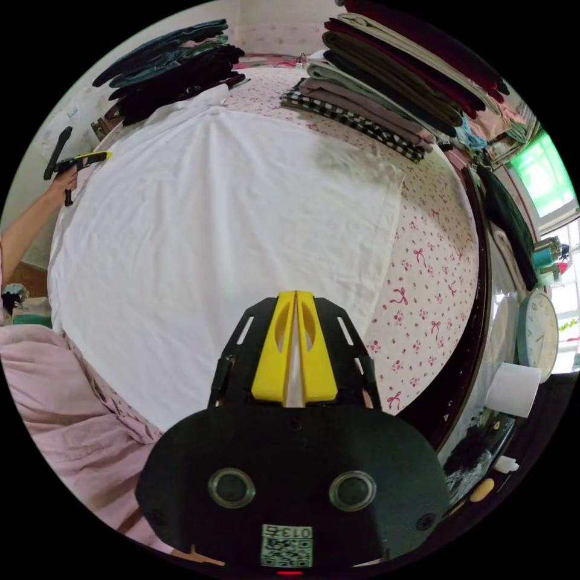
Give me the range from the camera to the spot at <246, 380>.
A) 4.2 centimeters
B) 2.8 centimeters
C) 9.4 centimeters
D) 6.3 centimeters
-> D
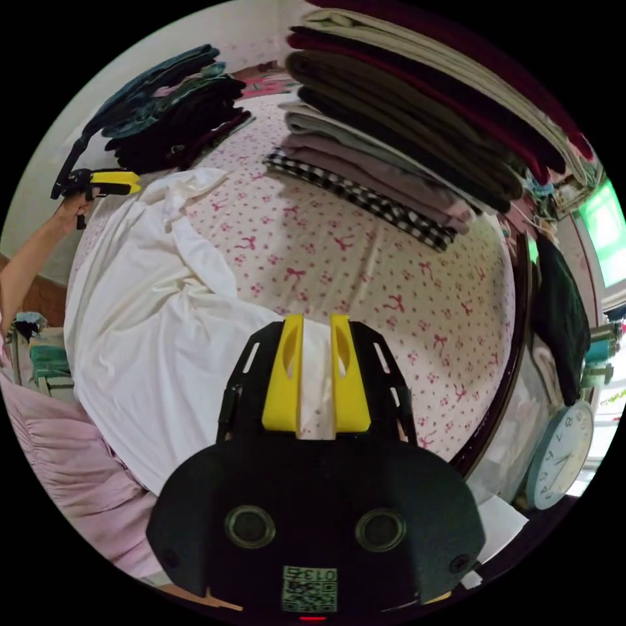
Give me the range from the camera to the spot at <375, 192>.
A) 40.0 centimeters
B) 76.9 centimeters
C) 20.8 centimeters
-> C
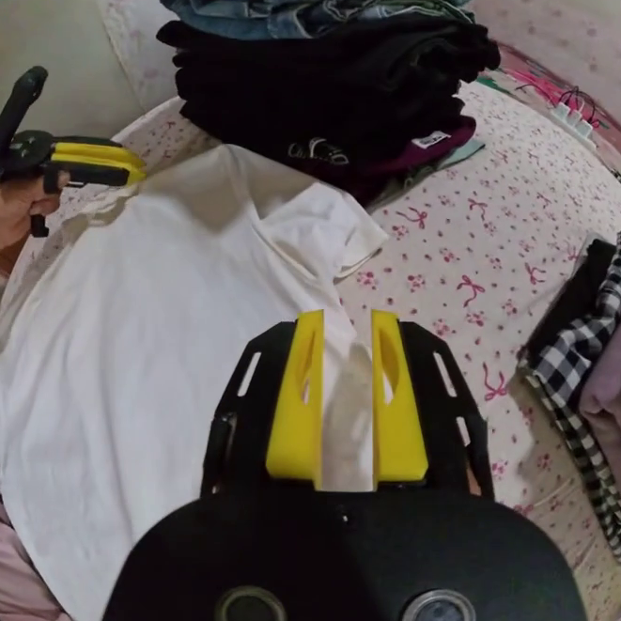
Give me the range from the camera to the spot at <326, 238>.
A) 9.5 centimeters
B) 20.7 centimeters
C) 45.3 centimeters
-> B
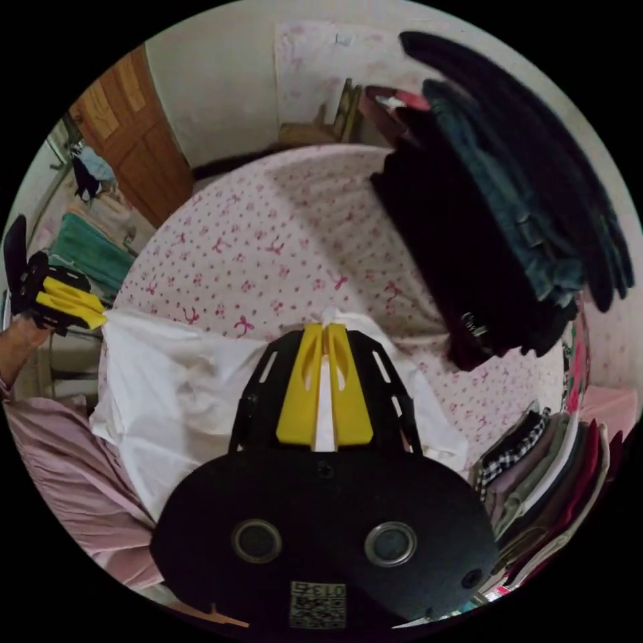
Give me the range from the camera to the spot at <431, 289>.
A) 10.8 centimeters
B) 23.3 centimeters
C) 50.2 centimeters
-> B
